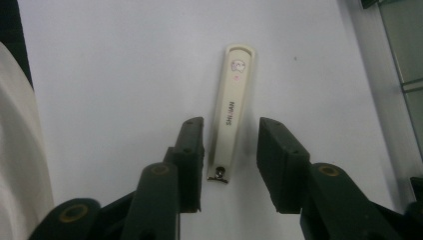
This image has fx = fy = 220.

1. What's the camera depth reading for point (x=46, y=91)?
119 mm.
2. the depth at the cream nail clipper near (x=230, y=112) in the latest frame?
109 mm.
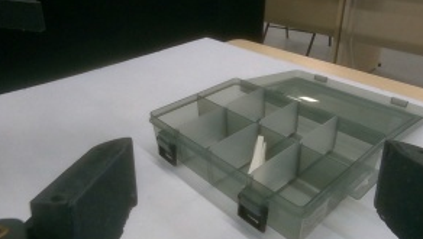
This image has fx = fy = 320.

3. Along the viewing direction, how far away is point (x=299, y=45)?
2672 mm.
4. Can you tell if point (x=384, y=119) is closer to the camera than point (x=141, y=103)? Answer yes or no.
Yes.
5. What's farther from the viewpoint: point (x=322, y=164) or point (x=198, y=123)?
Point (x=198, y=123).
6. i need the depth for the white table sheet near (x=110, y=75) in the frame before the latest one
118 mm.
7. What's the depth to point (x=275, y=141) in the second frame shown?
291 mm.
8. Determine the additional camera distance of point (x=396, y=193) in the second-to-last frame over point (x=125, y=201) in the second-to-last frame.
50 mm.
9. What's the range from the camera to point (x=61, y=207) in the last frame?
59 mm.
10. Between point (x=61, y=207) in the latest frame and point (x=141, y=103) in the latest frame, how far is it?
394 mm.
